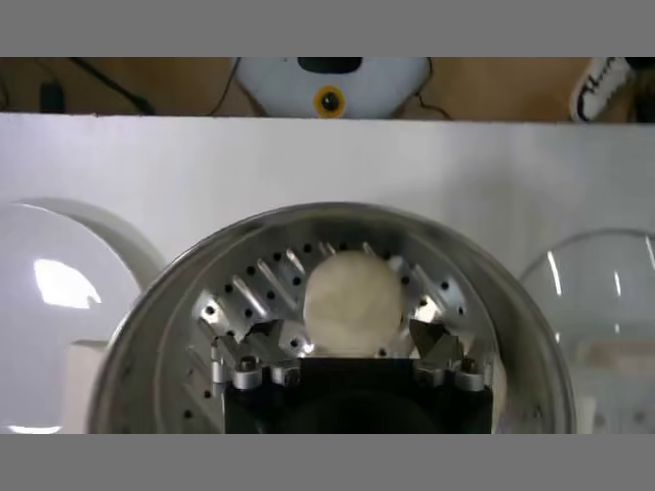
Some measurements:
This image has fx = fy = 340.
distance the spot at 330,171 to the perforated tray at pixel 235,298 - 20.9 centimeters
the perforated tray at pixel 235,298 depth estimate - 26.1 centimeters
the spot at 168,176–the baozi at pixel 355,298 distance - 29.8 centimeters
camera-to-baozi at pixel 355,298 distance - 22.4 centimeters
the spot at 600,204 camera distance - 42.2 centimeters
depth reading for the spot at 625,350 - 36.6 centimeters
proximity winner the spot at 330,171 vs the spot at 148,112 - the spot at 330,171
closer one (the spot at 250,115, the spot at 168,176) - the spot at 168,176
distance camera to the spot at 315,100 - 88.0 centimeters
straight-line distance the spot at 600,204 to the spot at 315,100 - 68.2 centimeters
